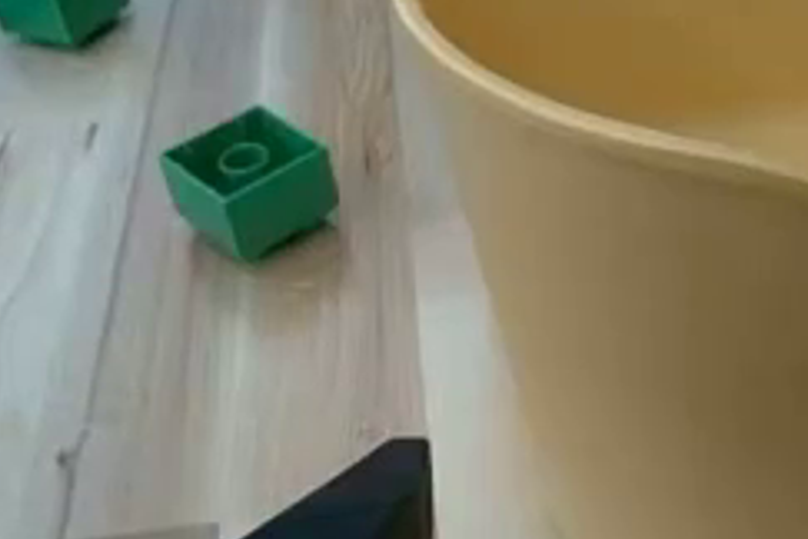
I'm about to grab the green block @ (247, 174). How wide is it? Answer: ~3.7 centimetres
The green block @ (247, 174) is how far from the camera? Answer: ~25.5 centimetres
